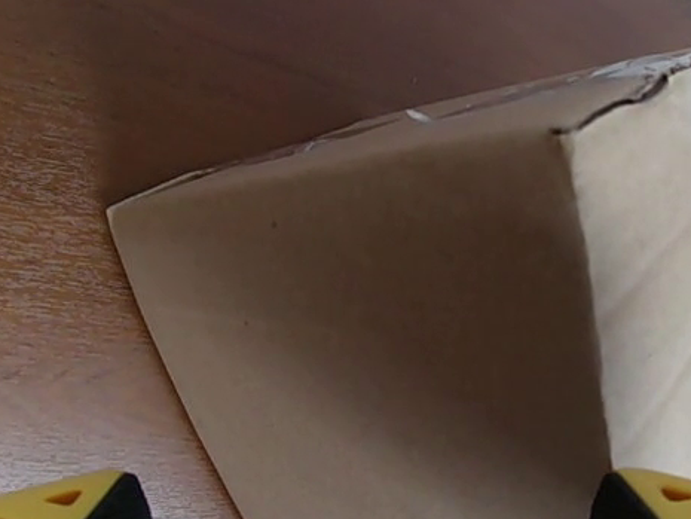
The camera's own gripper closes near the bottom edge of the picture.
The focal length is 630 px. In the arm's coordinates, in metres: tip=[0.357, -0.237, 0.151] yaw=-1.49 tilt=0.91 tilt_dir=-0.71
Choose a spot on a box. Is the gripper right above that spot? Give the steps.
Box: pixel (430, 314)
Going straight down, the gripper lands at: (102, 367)
Gap right in the image ≈ 0.015 m
Gap up in the image ≈ 0.029 m
Image right, in the arm's axes = (cos(yaw), sin(yaw)) = (cos(-1.49), sin(-1.49)) = (0.081, -0.997)
Image up, in the arm's axes = (-sin(yaw), cos(yaw)) = (0.997, 0.081)
Move = gap right · image right + gap up · image up = 0.015 · (0.081, -0.997) + 0.029 · (0.997, 0.081) = (0.030, -0.013) m
Goal = tip + move = (0.357, -0.237) + (0.030, -0.013) = (0.387, -0.250) m
Distance to move = √(0.030² + (-0.013)²) = 0.033 m
Lined up (within 0.02 m)? 0.033 ≥ 0.02, so no
